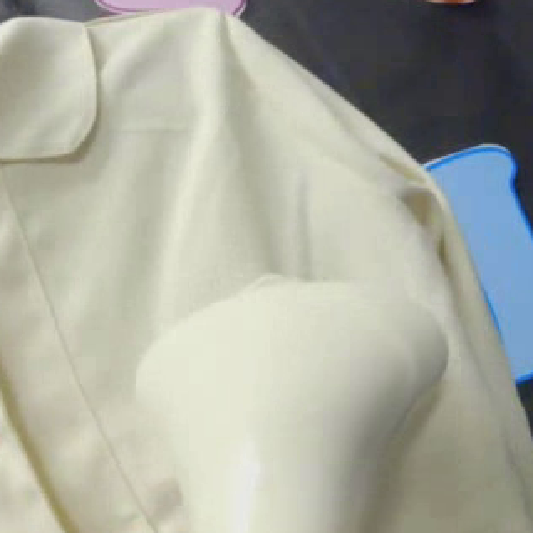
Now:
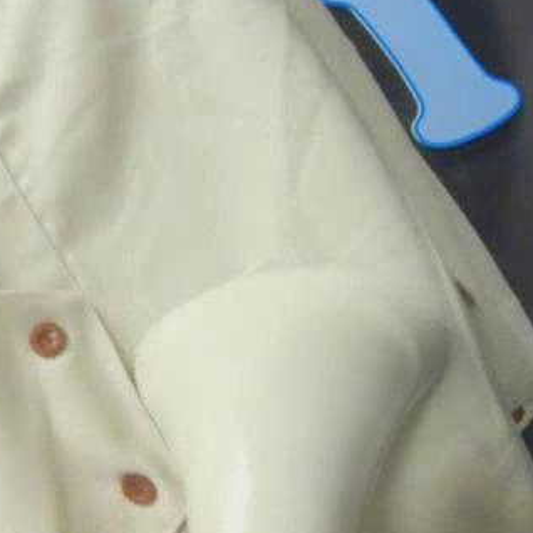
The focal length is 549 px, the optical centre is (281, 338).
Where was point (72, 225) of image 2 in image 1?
out of view
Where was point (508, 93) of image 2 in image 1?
out of view
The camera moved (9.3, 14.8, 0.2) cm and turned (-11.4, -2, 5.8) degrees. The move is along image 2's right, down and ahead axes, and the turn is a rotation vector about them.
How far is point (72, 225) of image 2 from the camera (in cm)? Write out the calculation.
Same point in image 1: out of view, so can't triangulate
Estimated depth ≈ 20.2 cm
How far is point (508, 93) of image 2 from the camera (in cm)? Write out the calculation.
Same point in image 1: out of view, so can't triangulate
Estimated depth ≈ 53.4 cm
